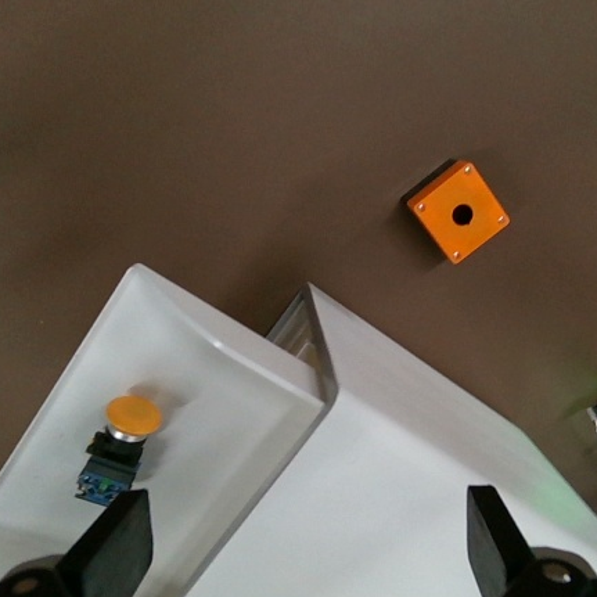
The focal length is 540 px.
hmm, the drawer at (219, 369)... left of my hand or right?
a. left b. right

a

Along the gripper's pointing direction, how far is the fingertip plane from the drawer at (219, 369)?
a. 418 mm b. 233 mm

b

